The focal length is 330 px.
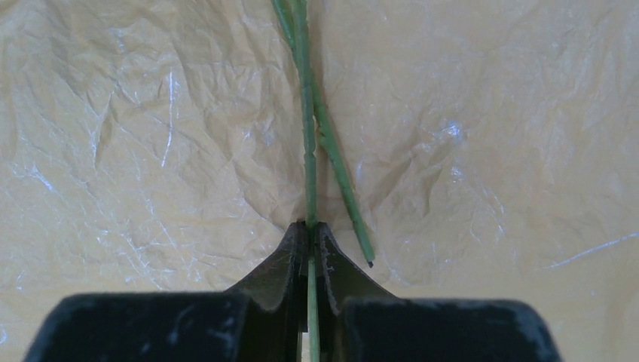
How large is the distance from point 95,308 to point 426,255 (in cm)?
14.1

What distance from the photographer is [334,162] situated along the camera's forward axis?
135 millimetres

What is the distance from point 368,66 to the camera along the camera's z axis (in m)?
0.124

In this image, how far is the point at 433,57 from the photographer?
0.398 ft

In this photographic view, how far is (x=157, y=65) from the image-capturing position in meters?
0.123

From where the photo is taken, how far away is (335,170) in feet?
0.449

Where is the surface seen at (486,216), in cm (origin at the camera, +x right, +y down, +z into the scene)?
(7.5, 1.5, 14.5)

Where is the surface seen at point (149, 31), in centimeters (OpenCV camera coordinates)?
(-6.3, -5.6, 11.9)

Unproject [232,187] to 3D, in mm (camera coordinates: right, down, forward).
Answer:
(-37, 2, 140)

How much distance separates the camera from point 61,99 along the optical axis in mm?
125

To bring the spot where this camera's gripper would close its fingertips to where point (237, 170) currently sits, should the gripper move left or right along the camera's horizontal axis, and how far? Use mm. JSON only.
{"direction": "left", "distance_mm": 31}

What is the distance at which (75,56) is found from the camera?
0.120 meters

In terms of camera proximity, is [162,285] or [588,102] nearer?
[588,102]

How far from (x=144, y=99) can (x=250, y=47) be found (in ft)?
0.152

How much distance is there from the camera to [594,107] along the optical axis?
12.6 centimetres

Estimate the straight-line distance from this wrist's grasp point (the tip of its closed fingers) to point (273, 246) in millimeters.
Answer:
19

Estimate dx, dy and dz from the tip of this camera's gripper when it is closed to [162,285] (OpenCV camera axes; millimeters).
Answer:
(-73, 29, 9)

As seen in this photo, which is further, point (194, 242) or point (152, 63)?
point (194, 242)

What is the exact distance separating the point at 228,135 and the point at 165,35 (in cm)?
4.3

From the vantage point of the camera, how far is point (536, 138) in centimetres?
13.2

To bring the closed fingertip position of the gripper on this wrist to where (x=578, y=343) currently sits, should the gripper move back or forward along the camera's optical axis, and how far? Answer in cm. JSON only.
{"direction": "forward", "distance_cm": 2.0}

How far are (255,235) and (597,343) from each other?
187mm

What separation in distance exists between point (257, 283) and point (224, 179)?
7.1 cm

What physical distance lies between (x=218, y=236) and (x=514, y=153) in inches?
5.24

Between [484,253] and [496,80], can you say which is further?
[484,253]
